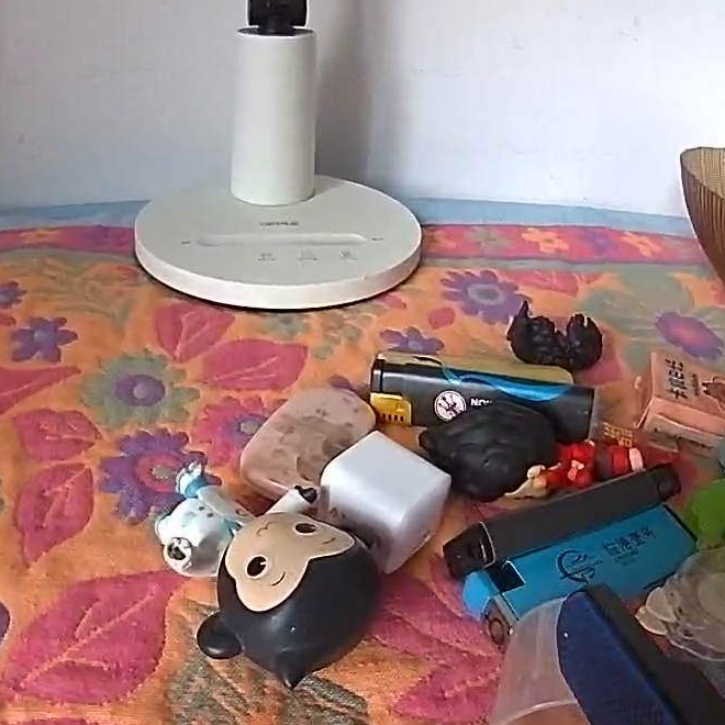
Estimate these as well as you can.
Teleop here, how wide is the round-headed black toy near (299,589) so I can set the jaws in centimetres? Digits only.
3.8

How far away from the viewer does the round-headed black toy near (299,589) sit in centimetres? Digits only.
14.6

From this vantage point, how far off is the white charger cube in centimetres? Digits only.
18.1

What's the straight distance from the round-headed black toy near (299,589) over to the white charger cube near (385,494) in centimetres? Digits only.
4.6

